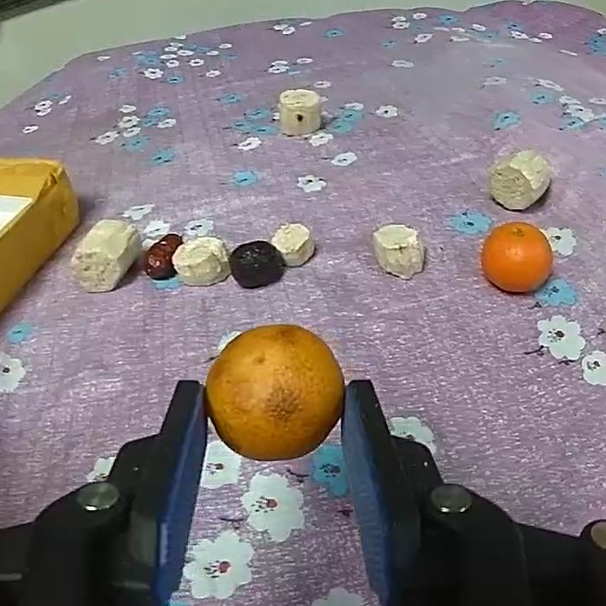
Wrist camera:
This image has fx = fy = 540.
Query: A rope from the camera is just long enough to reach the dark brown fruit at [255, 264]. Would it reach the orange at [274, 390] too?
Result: Yes
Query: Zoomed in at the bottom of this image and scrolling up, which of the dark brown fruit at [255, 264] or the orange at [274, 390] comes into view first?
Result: The orange
